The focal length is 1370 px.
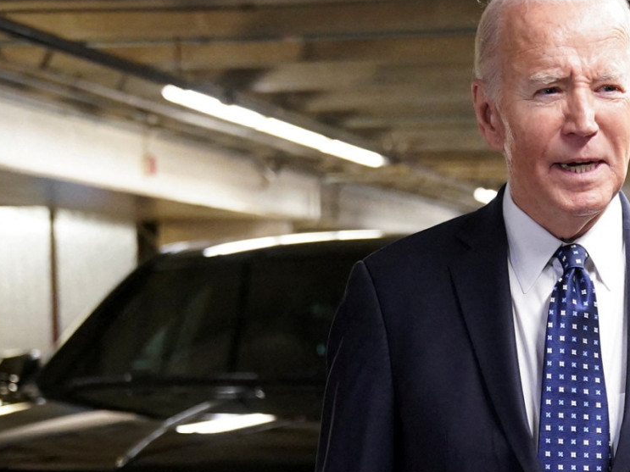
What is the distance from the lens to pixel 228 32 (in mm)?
9192

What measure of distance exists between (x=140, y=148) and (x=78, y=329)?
1033 cm

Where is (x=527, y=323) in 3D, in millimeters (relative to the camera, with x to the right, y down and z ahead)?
(256, 105, 1647)

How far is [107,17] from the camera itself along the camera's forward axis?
29.5 feet

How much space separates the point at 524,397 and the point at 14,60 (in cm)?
935

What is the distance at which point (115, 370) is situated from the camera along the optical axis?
384 cm

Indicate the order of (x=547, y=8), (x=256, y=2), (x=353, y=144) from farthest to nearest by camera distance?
(x=353, y=144)
(x=256, y=2)
(x=547, y=8)

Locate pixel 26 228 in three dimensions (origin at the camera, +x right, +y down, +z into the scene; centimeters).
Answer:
(-363, -10, 1721)

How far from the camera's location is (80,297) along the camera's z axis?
59.3ft

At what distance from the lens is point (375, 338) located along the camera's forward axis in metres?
1.63

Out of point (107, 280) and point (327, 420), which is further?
point (107, 280)

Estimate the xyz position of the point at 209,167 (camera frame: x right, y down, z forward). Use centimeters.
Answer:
(-124, -81, 1607)

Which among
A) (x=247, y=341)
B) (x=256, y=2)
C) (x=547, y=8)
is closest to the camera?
(x=547, y=8)

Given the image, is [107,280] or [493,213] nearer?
[493,213]

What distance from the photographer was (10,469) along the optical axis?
311cm

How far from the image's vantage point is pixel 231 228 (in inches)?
752

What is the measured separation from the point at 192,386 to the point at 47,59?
738cm

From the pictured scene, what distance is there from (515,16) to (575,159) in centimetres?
18

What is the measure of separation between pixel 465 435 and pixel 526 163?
320mm

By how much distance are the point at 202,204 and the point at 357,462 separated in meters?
14.3

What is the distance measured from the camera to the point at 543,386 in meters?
1.59

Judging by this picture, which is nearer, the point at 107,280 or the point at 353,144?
the point at 353,144

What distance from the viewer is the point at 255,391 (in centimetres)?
353
